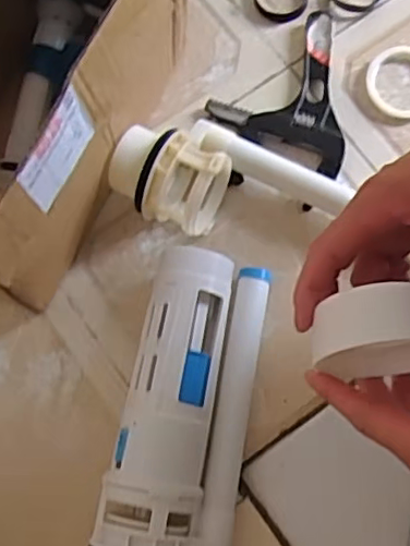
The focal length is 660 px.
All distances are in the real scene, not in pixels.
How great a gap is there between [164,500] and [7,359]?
0.660 ft

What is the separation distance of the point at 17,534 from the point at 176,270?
25.5 cm

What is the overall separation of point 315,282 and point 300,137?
0.936ft

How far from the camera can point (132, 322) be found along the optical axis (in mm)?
591

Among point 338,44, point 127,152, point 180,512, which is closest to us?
point 180,512

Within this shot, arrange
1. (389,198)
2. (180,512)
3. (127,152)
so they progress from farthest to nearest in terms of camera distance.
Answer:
(127,152)
(180,512)
(389,198)

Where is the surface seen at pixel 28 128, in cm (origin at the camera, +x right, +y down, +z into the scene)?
(-15.7, -12.9, 60.0)

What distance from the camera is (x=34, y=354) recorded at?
0.583 metres

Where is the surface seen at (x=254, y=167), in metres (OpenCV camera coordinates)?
(0.045, -0.094, 0.591)

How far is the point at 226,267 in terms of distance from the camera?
54.4 cm

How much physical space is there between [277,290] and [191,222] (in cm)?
9.6

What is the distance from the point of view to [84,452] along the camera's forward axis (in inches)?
21.51

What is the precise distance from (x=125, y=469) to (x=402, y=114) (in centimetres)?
41.1

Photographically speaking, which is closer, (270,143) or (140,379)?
(140,379)

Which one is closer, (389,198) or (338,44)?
(389,198)

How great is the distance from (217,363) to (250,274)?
0.284ft

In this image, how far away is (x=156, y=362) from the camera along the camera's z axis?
0.514 meters

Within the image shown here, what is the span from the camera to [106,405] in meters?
0.565

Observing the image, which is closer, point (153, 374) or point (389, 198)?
point (389, 198)

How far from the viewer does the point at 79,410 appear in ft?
1.854

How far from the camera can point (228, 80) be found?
647mm

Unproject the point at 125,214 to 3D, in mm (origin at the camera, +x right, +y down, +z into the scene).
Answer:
(-72, -53, 603)

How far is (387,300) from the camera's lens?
33.9cm
